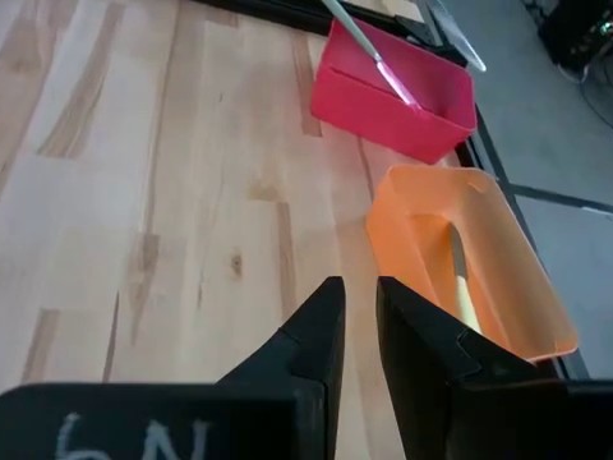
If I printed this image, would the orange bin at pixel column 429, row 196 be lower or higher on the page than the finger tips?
higher
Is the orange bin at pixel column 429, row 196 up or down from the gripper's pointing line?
down
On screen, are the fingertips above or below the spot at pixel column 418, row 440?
above
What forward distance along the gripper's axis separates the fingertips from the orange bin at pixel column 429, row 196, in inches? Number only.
12.3
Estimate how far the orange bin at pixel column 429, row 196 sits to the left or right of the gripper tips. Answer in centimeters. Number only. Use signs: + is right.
+9.0
